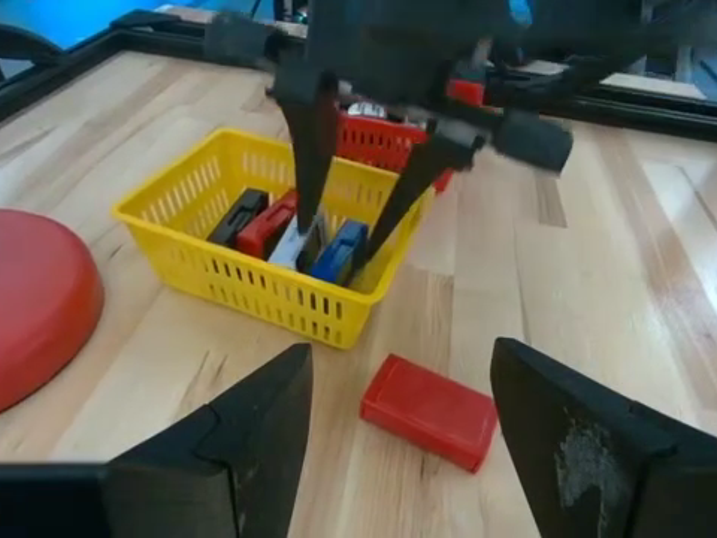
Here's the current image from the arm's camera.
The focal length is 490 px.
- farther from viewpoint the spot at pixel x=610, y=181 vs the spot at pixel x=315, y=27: spot at pixel x=610, y=181
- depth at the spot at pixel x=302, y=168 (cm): 25.4
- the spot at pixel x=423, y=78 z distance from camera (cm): 17.8
